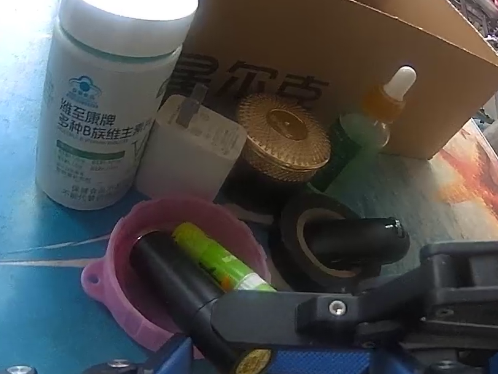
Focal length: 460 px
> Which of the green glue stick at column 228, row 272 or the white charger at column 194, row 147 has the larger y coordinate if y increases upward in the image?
The white charger
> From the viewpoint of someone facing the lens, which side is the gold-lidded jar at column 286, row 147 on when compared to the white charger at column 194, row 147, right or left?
Left
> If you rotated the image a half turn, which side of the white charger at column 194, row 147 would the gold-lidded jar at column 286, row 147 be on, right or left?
Left
